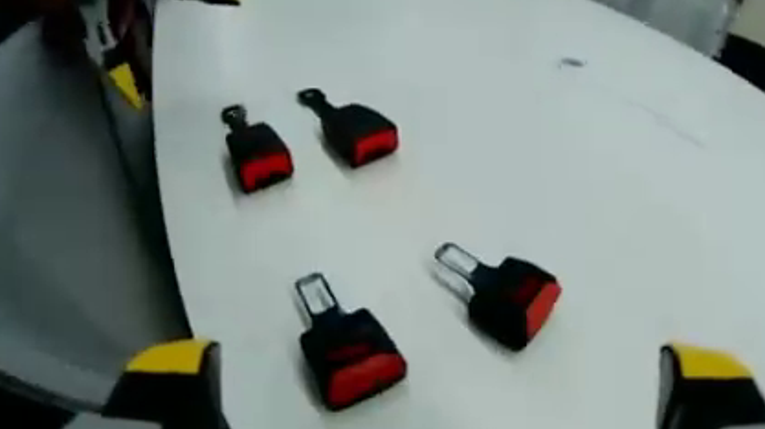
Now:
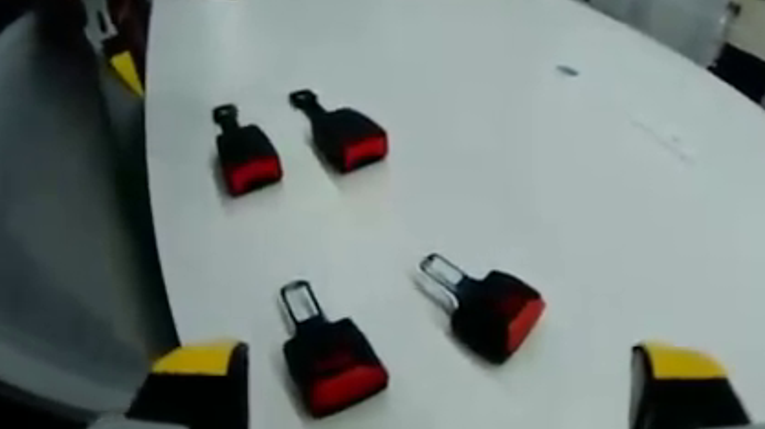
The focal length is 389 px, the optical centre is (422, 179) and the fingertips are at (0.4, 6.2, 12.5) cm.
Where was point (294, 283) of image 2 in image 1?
[309, 276]
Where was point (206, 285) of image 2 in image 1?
[220, 280]
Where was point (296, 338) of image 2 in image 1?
[312, 330]
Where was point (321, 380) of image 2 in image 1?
[338, 371]
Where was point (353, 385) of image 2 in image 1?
[371, 376]
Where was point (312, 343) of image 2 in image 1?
[329, 335]
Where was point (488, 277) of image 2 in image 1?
[504, 264]
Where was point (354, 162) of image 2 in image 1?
[365, 156]
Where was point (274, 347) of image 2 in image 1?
[291, 339]
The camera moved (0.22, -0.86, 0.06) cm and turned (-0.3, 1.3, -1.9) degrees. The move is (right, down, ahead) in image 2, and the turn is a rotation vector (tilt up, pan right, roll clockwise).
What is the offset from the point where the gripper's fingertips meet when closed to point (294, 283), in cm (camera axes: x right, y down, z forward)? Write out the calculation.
Match in image 1: (309, 276)
Lens distortion: too large to triangulate
Depth ≈ 24.0 cm
Right of the camera ≈ -8.4 cm
Down from the camera ≈ 6.8 cm
From the fingertips = (right, down, depth) - fingertips = (-8.4, 6.8, 24.0) - (0.4, 6.2, 12.5) = (-8.8, 0.6, 11.5) cm
Between the fingers? no
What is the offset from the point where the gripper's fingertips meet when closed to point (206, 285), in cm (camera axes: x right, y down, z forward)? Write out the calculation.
Match in image 1: (220, 280)
Lens distortion: too large to triangulate
Depth ≈ 23.5 cm
Right of the camera ≈ -15.1 cm
Down from the camera ≈ 7.4 cm
From the fingertips = (right, down, depth) - fingertips = (-15.1, 7.4, 23.5) - (0.4, 6.2, 12.5) = (-15.5, 1.2, 11.0) cm
Between the fingers? no
